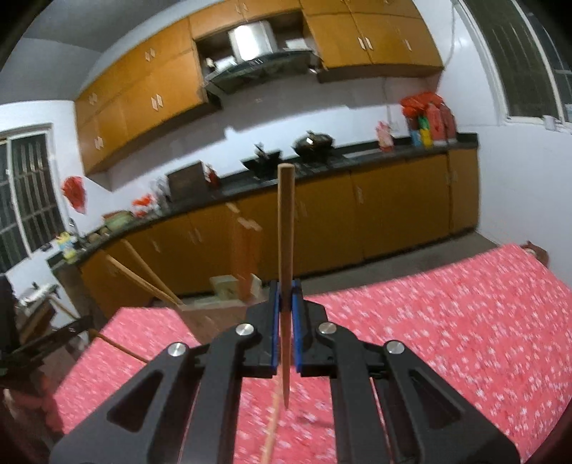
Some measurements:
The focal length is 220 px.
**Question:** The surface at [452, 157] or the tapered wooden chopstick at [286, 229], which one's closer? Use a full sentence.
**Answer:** Of the two, the tapered wooden chopstick at [286, 229] and the surface at [452, 157], the one nearest the camera is the tapered wooden chopstick at [286, 229].

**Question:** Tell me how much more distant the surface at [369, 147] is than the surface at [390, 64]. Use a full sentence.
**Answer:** Along the viewing axis, the surface at [369, 147] lies beyond the surface at [390, 64] by 2 feet.

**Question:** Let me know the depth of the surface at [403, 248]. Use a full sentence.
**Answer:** From where the picture was taken, the surface at [403, 248] is about 5 feet away.

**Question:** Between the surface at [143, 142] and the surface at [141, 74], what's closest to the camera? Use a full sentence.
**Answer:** From the camera's viewpoint, the closer of the surface at [143, 142] and the surface at [141, 74] is the surface at [141, 74].

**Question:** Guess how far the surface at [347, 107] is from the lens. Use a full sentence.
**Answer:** The camera's distance to the surface at [347, 107] comes out to 5 feet.

